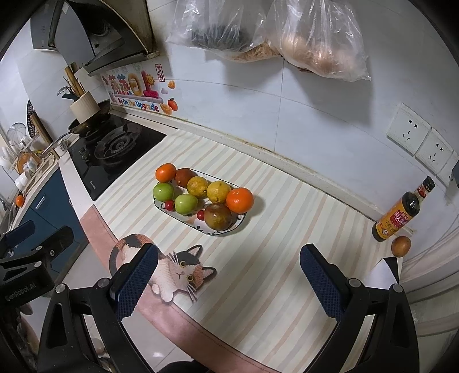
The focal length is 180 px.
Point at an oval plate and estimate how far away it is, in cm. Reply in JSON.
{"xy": [190, 219], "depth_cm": 44.6}
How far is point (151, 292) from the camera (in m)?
0.351
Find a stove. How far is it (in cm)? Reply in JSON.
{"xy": [109, 149], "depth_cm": 65.1}
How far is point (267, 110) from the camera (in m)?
0.423
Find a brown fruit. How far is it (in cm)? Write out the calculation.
Location: (184, 175)
Endpoints: (177, 184), (189, 169)
Apparent size = sqrt((189 - 177)^2 + (184 - 169)^2) = 19 px
Actual size: about 5.4 cm
Distance from the camera = focal length * actual size / apparent size = 180 * 5.4 / 19 = 51.2 cm
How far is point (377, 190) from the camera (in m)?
0.356
